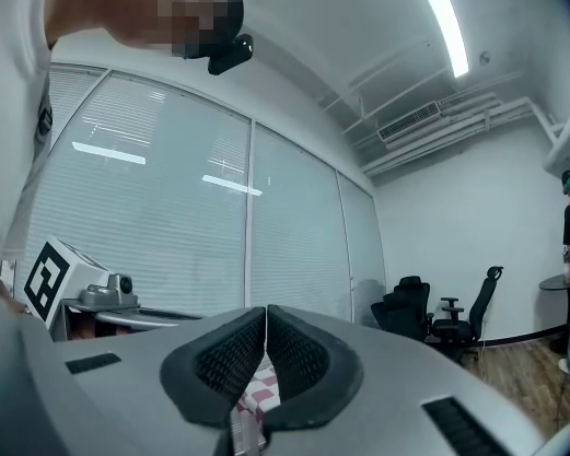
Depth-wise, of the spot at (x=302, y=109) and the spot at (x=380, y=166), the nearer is the spot at (x=302, y=109).
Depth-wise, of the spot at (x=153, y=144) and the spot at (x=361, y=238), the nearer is the spot at (x=153, y=144).
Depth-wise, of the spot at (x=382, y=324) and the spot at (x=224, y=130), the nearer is the spot at (x=224, y=130).
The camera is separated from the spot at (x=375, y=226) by 232 cm.
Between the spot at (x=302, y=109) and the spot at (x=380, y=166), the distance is 146 cm.
